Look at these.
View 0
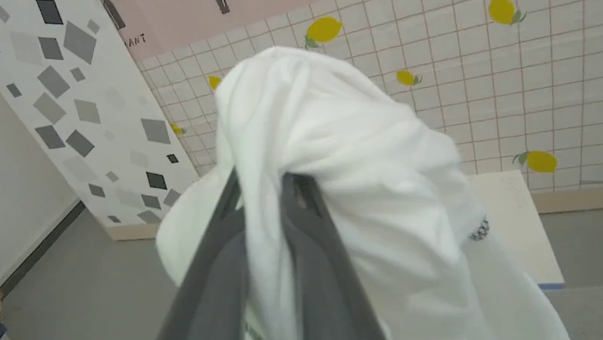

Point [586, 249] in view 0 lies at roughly 835 millimetres from the camera.
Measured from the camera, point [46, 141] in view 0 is 1070 millimetres away.
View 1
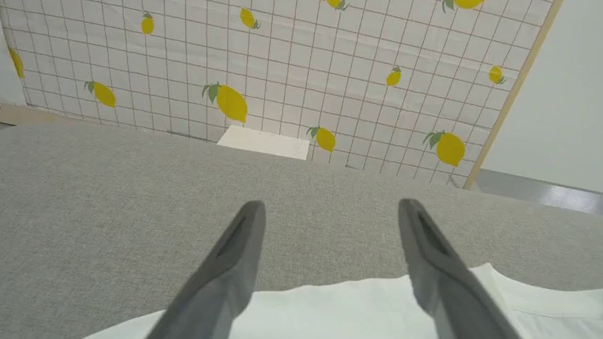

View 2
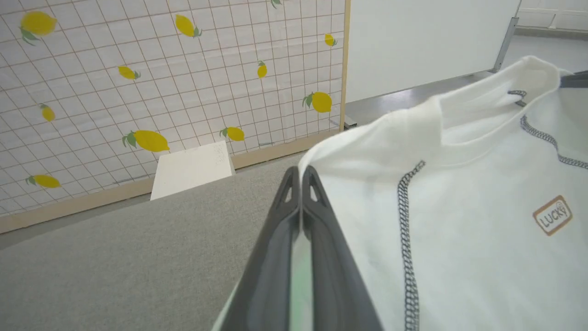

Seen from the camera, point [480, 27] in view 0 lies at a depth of 688 millimetres.
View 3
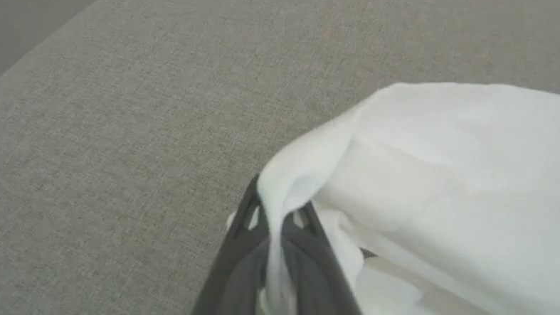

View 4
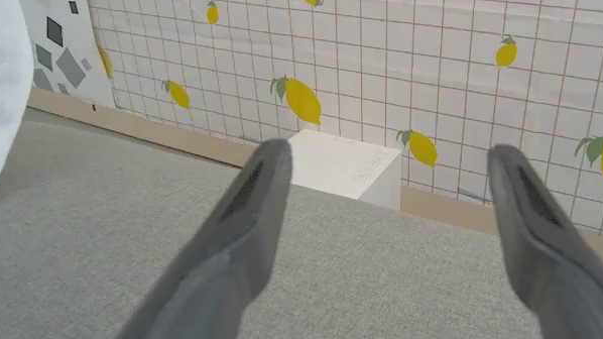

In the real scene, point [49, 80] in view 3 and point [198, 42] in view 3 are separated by 110 millimetres, point to point.
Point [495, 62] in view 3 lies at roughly 255 millimetres from the camera.
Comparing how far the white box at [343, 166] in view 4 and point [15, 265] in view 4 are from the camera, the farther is the white box at [343, 166] in view 4.
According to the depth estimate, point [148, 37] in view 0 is 803 millimetres from the camera.
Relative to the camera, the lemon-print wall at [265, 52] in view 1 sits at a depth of 826 millimetres.
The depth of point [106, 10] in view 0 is 777 millimetres.
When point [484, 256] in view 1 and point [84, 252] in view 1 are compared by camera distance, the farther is point [484, 256] in view 1.
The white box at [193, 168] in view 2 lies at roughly 684 millimetres from the camera.
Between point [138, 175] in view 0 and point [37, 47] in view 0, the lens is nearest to point [37, 47] in view 0.
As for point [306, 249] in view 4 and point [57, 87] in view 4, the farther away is point [57, 87] in view 4.
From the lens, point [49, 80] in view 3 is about 239 millimetres away.
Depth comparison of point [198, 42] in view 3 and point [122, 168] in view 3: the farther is point [198, 42] in view 3.
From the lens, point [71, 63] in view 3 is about 247 millimetres away.
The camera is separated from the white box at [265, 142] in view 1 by 889 millimetres.
